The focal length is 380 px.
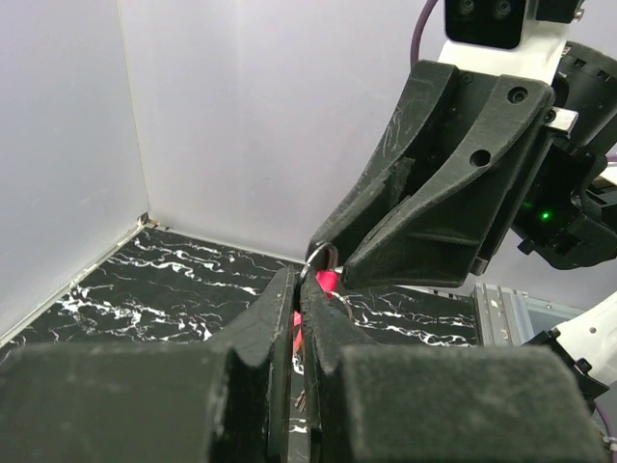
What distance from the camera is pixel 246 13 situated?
611 millimetres

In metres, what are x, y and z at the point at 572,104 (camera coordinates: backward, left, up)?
(-0.225, -0.163, 0.078)

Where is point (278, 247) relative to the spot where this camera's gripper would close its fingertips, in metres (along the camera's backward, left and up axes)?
(-0.682, 0.049, -0.011)

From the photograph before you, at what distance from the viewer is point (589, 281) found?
687 mm

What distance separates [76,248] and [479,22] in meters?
0.751

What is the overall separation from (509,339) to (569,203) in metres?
0.455

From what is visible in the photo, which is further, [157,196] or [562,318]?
[157,196]

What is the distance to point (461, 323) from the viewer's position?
26.18 inches

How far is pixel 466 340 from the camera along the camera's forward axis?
2.073ft

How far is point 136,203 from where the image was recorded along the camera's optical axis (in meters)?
0.853

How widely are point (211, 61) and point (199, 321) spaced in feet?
1.487

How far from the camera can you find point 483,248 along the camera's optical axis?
0.652 feet

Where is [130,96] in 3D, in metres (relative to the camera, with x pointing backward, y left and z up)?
(-0.751, 0.343, 0.274)

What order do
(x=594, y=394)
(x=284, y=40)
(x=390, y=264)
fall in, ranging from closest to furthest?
(x=390, y=264) < (x=594, y=394) < (x=284, y=40)

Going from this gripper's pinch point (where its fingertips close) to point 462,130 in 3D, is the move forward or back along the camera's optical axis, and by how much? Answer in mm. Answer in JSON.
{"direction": "forward", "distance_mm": 40}

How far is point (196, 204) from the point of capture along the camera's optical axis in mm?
845

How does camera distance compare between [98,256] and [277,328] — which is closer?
[277,328]

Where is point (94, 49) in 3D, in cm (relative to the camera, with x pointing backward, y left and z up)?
(-64.9, 35.9, 32.0)

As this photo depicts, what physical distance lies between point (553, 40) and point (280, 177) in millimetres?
586

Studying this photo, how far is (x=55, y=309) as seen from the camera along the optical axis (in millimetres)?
628

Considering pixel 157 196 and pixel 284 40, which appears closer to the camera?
pixel 284 40

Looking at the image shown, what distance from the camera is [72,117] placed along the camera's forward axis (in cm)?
64.3

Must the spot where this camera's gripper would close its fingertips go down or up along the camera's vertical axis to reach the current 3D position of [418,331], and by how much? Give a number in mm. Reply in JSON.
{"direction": "down", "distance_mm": 147}

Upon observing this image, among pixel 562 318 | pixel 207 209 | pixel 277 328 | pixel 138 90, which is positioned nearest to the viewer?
pixel 277 328

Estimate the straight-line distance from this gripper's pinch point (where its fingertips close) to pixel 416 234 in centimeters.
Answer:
5.6

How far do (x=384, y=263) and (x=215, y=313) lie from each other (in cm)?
53.7

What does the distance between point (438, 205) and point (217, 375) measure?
0.151 metres
